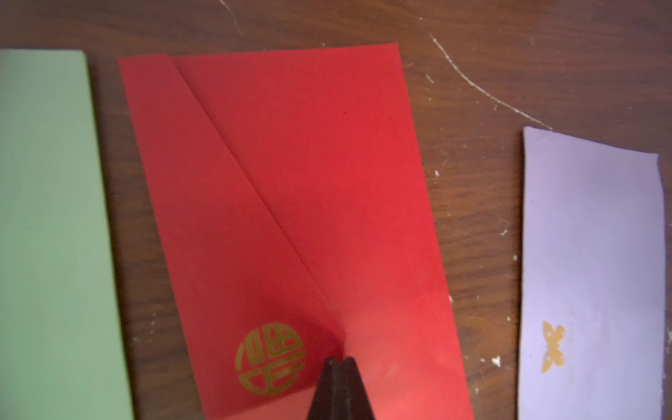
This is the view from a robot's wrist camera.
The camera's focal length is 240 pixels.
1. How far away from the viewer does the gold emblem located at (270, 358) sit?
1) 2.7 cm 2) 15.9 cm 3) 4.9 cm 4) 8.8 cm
4) 8.8 cm
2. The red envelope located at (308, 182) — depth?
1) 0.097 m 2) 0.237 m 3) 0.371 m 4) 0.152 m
1) 0.097 m
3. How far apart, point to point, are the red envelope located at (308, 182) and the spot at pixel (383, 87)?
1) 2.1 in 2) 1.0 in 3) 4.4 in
1) 2.1 in
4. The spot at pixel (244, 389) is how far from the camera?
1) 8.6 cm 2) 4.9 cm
1) 8.6 cm
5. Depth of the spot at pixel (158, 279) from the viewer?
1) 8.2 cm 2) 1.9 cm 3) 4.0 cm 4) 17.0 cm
1) 8.2 cm
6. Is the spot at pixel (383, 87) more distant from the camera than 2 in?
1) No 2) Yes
2) Yes
